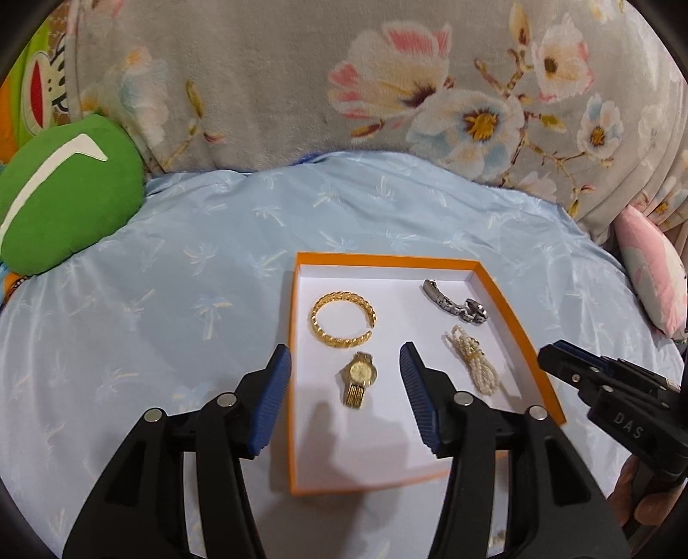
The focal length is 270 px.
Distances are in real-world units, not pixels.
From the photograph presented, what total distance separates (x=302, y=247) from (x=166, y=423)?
0.253 m

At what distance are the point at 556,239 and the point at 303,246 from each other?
44.3 centimetres

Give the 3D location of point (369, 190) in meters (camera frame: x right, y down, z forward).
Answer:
(0.037, -0.129, 0.369)

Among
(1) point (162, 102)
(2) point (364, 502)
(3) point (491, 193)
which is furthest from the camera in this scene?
(3) point (491, 193)

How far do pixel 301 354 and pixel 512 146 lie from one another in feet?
1.627

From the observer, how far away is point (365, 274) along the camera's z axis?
0.273 meters

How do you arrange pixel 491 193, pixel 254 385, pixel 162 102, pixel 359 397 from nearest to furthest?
pixel 254 385 → pixel 359 397 → pixel 162 102 → pixel 491 193

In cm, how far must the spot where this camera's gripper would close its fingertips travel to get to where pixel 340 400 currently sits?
6.9

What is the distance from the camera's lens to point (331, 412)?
16.7 centimetres

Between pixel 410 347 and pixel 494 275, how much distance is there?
25.9cm

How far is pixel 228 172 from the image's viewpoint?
393 millimetres

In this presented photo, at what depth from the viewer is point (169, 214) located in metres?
0.300

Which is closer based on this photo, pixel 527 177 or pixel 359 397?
pixel 359 397

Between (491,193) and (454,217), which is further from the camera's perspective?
(491,193)

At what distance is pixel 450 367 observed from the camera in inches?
8.07

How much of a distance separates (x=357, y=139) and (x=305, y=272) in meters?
0.265

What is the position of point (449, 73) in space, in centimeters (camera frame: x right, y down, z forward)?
(16.0, -31.1, 28.5)

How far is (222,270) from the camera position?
25.5 centimetres

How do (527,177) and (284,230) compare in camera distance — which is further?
(527,177)

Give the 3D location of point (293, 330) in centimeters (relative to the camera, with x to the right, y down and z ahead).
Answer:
(-3.7, 3.8, 19.0)

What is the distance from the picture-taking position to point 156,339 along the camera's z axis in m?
0.185

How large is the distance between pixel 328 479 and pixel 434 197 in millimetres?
371

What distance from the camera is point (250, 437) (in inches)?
2.49

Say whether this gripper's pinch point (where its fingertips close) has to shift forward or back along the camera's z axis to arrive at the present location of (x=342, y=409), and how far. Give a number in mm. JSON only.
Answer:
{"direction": "forward", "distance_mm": 40}

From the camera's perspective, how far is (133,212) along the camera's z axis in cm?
33.0

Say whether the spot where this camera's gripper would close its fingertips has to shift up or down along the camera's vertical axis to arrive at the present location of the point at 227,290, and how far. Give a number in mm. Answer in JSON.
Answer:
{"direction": "up", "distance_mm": 23}

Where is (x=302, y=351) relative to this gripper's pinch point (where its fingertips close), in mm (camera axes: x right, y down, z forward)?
(-33, 23, 71)
